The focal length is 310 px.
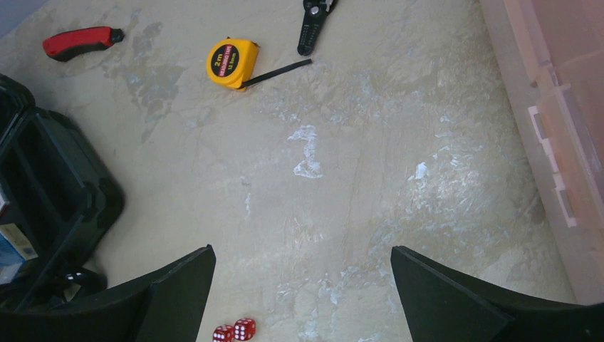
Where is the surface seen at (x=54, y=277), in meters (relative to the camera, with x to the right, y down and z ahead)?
(-0.328, 0.133, 0.396)

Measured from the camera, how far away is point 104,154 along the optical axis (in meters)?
0.451

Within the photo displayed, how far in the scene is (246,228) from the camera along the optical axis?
35.1 centimetres

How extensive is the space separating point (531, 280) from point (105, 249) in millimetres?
504

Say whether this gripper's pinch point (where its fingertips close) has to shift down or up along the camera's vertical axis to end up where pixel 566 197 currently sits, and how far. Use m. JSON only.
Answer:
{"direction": "up", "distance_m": 0.024}

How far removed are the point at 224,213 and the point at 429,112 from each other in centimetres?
24.7

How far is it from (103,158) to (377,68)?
40.5cm

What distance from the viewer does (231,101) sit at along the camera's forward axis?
376 millimetres

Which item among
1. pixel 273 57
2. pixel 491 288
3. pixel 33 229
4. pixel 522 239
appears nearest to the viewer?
pixel 491 288

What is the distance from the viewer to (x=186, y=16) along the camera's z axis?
418mm

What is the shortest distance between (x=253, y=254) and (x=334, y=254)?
9.4 centimetres

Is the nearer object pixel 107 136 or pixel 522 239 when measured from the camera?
pixel 522 239

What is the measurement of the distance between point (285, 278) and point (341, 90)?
0.208 metres

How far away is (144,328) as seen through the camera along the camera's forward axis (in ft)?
0.266

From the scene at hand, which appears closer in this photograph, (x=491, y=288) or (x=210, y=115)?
(x=491, y=288)

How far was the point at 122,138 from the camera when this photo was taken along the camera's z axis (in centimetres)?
44.1

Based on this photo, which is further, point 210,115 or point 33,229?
point 33,229

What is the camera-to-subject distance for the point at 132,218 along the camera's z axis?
419 millimetres

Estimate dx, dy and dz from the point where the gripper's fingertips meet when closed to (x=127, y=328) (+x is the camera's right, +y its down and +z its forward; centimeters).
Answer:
(-4.1, 0.1, -7.2)

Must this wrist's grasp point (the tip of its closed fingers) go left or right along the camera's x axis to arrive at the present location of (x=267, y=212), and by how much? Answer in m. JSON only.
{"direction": "left", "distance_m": 0.042}

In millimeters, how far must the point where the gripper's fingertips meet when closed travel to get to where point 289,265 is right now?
192

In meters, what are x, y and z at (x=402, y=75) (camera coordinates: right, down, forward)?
(0.093, -0.097, 0.304)

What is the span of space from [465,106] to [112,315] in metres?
0.298

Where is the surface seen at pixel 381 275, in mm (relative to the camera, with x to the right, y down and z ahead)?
(70, 96, 293)

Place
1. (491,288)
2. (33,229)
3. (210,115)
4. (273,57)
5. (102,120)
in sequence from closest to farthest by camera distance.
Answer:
(491,288) < (273,57) < (210,115) < (33,229) < (102,120)

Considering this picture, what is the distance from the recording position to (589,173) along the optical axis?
0.482 ft

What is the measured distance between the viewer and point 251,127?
362 millimetres
